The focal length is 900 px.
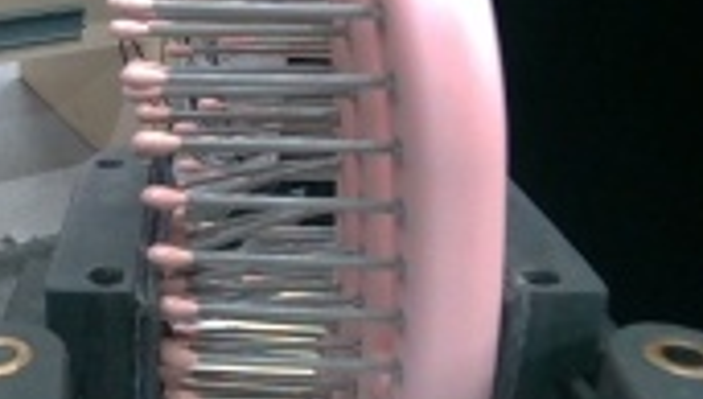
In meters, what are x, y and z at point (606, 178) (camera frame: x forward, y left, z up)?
(1.441, -0.376, 0.033)

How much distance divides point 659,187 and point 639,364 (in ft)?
4.453

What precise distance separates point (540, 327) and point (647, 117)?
4.401ft

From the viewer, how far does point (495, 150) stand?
0.251 feet

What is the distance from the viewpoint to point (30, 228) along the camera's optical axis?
1.557m

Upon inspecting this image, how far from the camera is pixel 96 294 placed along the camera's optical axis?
0.077 meters

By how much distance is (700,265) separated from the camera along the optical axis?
53.42 inches

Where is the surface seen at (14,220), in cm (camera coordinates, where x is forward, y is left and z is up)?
(156.9, 61.9, -3.9)

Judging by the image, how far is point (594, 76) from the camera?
140.9cm

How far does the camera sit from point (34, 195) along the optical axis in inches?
64.91

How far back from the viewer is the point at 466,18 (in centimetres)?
7.4

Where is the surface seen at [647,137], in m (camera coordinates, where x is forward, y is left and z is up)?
(1.368, -0.413, 0.090)

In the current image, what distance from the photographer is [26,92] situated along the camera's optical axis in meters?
1.985

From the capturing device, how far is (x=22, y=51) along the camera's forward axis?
143.1 cm

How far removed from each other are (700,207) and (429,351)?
133.5cm
